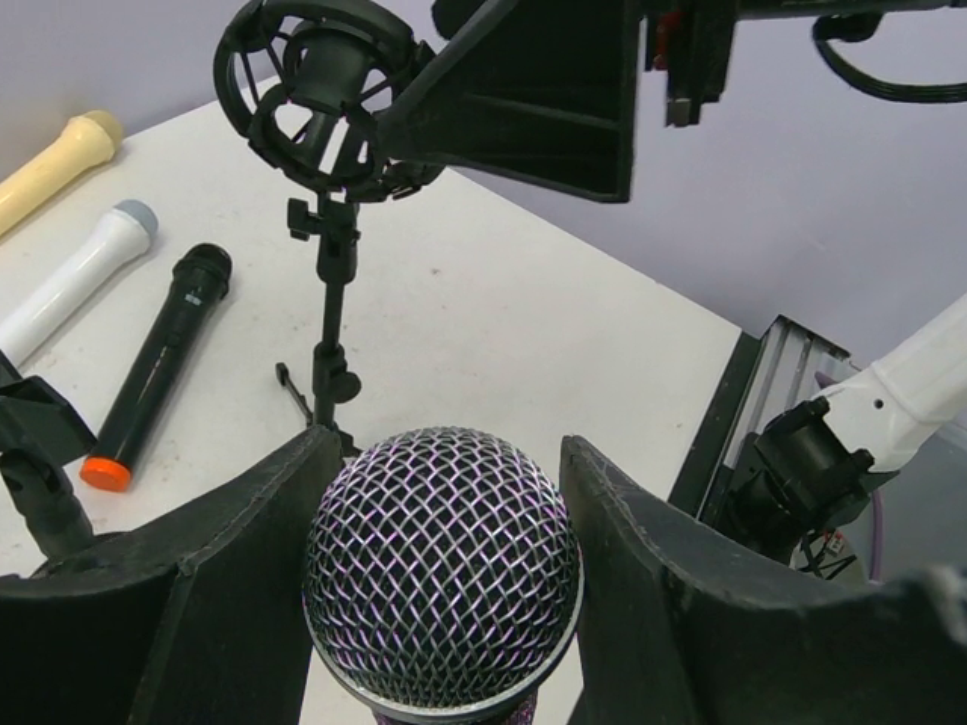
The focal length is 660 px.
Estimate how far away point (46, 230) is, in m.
0.622
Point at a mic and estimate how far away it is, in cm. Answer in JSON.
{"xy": [440, 585], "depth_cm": 9.9}
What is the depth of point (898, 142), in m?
0.624
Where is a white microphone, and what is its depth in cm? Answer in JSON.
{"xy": [124, 230], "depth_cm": 59.0}
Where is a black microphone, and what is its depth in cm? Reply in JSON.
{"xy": [200, 272], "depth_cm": 57.3}
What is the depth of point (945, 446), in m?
0.714
